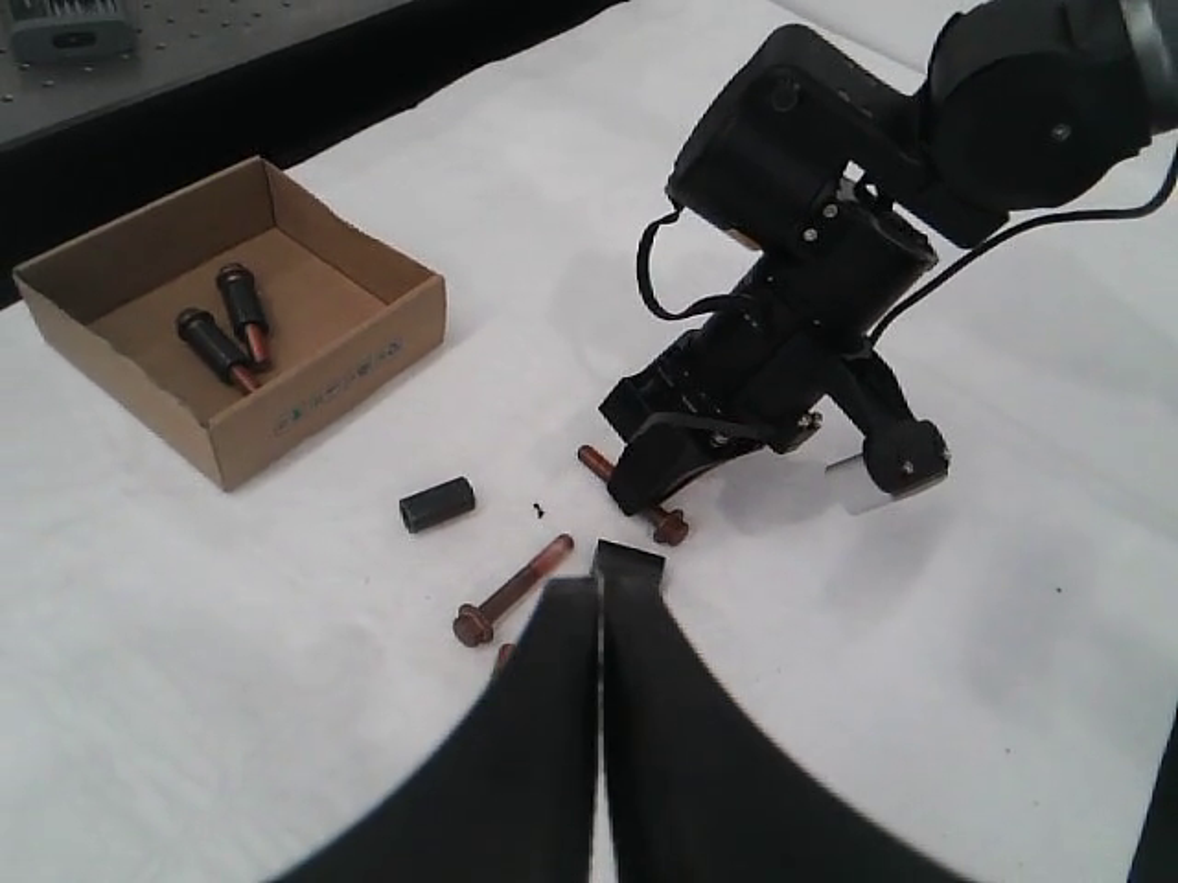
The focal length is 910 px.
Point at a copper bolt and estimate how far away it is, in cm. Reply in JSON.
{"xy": [475, 620], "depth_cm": 39.4}
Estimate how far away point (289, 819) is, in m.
0.349
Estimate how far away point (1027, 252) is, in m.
0.650
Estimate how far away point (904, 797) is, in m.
0.385
